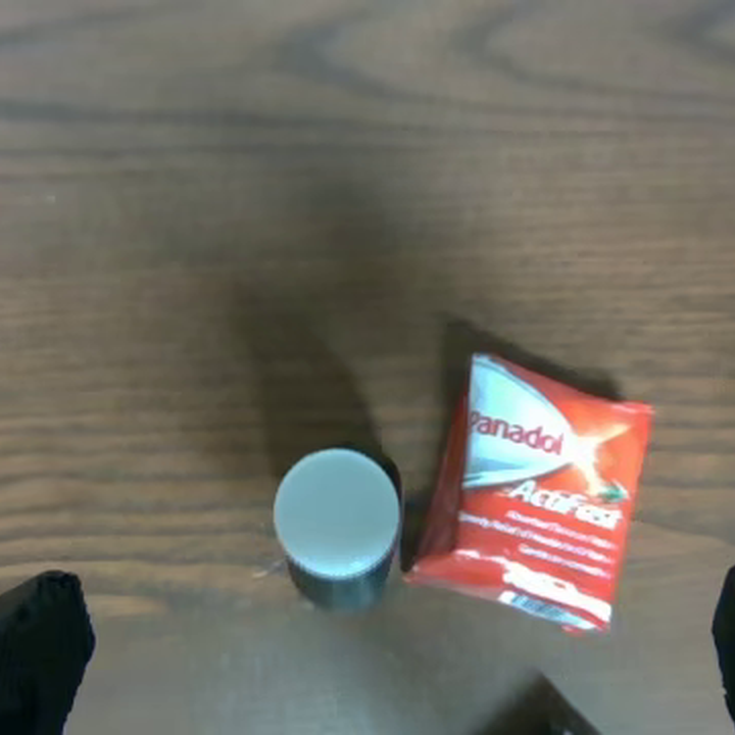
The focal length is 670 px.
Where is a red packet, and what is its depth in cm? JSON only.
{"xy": [525, 537], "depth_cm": 22.3}
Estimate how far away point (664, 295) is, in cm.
29.0
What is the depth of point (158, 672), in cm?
24.4
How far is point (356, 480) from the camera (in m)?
0.155
